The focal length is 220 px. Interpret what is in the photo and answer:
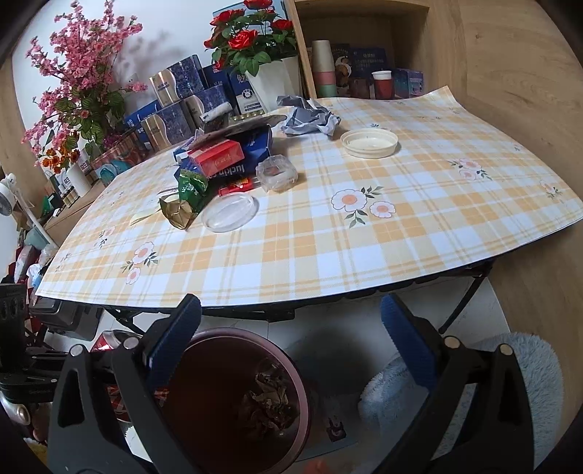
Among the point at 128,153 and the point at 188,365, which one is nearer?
the point at 188,365

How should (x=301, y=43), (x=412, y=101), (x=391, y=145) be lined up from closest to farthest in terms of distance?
(x=391, y=145) < (x=301, y=43) < (x=412, y=101)

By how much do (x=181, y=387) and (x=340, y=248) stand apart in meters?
0.378

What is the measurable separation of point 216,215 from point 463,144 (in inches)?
16.66

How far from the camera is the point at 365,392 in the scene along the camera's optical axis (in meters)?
0.358

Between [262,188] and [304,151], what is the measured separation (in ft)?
0.399

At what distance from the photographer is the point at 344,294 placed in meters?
0.163

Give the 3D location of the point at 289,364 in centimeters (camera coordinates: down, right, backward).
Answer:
(17.3, -0.3, -26.4)

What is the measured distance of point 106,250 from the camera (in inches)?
11.18

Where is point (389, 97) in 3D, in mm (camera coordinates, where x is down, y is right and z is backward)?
(-437, 314, -575)

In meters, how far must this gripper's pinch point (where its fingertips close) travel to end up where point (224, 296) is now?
0.081

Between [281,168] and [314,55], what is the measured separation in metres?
0.506

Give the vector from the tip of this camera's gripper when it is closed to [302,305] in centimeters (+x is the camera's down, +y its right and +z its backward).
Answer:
(1.9, 0.7, -4.1)

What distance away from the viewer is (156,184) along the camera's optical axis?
1.386 feet

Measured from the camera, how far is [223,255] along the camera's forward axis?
0.715 ft

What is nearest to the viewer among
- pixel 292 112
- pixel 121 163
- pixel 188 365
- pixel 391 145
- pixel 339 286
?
pixel 339 286

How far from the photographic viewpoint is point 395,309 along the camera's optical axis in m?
0.092

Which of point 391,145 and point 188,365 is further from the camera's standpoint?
point 188,365

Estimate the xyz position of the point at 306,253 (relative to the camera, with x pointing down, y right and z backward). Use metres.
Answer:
(0.017, 0.013, -0.198)

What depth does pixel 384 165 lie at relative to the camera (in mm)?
275

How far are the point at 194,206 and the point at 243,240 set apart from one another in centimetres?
10.5

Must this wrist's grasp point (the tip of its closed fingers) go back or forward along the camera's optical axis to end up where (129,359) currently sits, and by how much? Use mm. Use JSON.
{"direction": "back", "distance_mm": 78}

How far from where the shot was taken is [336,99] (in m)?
0.563

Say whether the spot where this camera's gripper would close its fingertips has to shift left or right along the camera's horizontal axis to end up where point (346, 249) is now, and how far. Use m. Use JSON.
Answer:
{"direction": "right", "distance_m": 0.046}

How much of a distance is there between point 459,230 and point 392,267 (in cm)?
8.7

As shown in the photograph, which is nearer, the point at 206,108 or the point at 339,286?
the point at 339,286

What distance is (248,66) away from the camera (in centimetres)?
44.5
